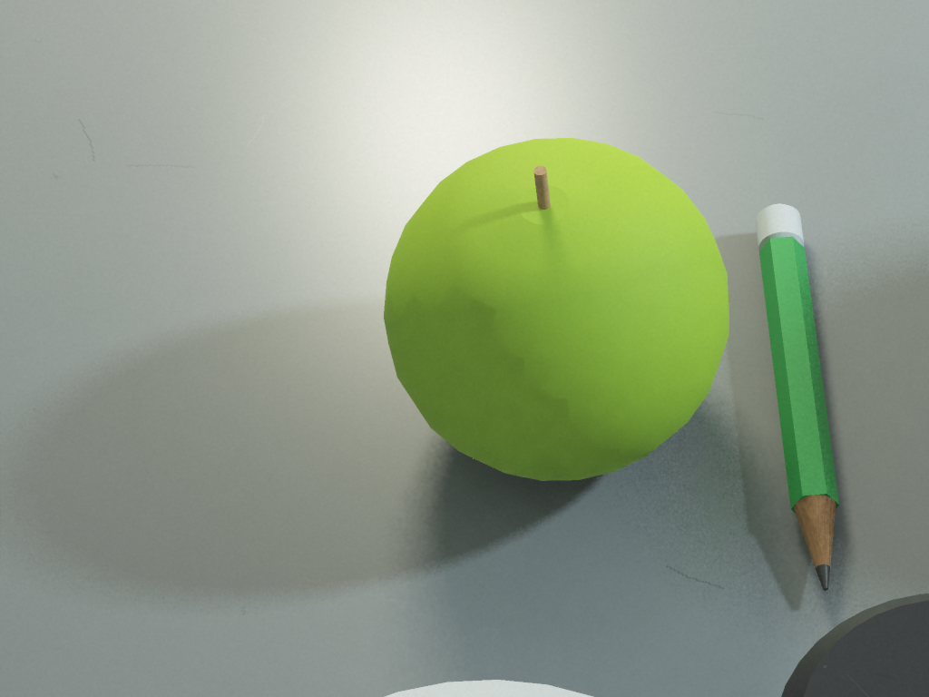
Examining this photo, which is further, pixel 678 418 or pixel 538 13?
pixel 538 13

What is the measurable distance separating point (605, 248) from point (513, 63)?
0.423ft

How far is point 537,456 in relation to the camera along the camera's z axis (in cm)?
66.7

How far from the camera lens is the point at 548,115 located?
2.502ft

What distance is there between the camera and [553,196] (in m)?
0.66

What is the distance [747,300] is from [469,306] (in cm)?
9.0

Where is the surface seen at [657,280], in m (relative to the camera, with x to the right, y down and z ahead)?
(0.038, -0.013, 0.657)

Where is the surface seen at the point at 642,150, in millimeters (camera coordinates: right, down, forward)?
(40, -44, 753)

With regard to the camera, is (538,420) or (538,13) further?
(538,13)

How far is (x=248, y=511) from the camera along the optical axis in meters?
0.70

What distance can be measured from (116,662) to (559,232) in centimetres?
12.6

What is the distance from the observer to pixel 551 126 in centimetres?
76.1

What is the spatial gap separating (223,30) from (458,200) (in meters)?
0.14

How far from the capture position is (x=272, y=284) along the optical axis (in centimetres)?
73.9

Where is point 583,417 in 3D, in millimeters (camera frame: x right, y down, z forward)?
(23, 14, 658)

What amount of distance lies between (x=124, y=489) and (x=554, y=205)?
0.383 feet

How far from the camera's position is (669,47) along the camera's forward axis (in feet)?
2.53

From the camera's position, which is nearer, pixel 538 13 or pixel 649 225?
pixel 649 225

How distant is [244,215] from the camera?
2.470ft

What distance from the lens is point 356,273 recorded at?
73.9 cm

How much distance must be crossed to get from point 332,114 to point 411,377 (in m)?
0.12
